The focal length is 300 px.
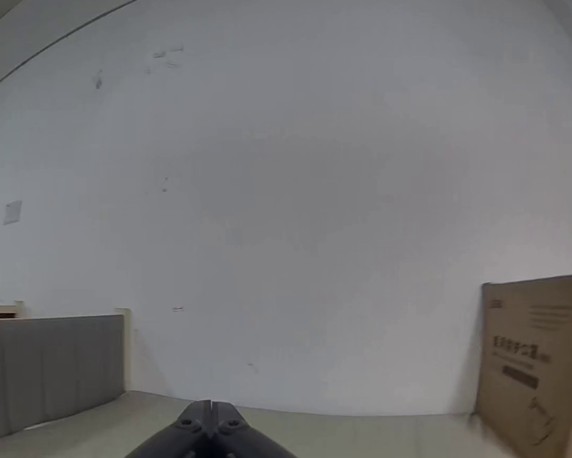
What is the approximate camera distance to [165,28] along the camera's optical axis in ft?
5.220

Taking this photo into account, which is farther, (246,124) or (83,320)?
(246,124)

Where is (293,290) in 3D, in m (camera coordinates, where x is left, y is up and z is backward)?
(-0.033, -0.231, -1.139)

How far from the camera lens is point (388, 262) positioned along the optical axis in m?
1.121

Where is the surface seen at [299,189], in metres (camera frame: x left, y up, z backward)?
(-0.059, 0.158, -1.226)

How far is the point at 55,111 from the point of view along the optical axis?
1.588 m

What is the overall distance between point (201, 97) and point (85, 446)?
5.069 feet

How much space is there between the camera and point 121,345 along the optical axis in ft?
3.572

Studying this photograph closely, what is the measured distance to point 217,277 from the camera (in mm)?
1183

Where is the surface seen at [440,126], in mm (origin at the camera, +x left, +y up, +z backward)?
(-702, 465, -1220)

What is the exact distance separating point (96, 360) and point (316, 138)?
4.212ft

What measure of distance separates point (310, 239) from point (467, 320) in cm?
71.4

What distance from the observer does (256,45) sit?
1.442 meters

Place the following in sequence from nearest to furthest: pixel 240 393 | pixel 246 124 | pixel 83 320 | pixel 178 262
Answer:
pixel 83 320 < pixel 240 393 < pixel 178 262 < pixel 246 124

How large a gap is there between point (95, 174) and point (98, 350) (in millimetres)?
973

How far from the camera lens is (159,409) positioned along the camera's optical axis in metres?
0.904

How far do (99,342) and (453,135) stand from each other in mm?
1730

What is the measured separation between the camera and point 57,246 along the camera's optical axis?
4.366ft

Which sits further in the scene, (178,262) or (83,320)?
(178,262)

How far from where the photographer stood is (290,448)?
2.292ft

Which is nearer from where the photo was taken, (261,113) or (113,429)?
(113,429)

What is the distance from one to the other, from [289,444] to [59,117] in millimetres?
2269

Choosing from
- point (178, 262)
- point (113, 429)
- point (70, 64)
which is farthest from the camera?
point (70, 64)
